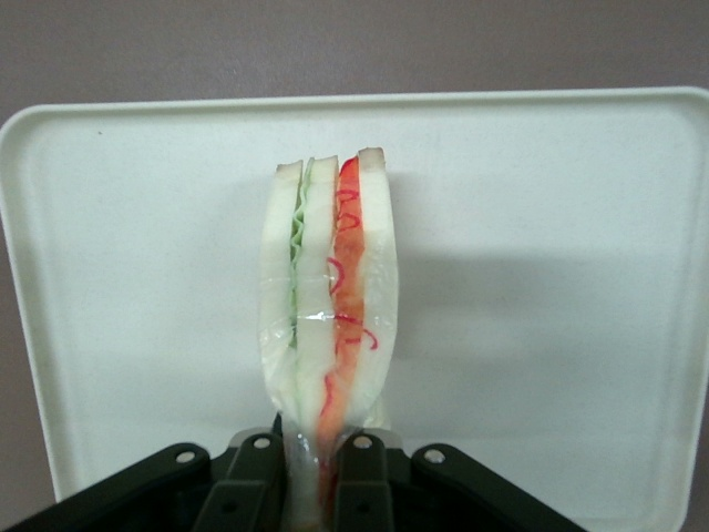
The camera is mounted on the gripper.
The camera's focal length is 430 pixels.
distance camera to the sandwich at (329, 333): 14.4 centimetres
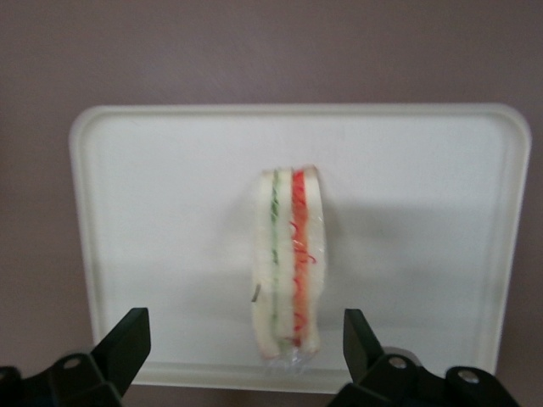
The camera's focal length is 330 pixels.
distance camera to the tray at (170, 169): 29.0 centimetres
